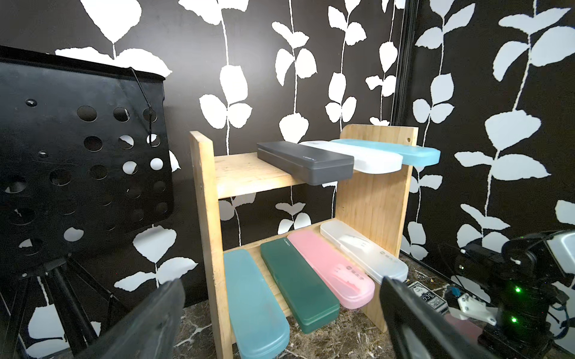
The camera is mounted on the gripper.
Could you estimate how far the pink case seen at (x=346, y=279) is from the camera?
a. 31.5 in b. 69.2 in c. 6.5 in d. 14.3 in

d.

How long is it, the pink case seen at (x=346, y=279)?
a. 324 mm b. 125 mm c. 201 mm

c.

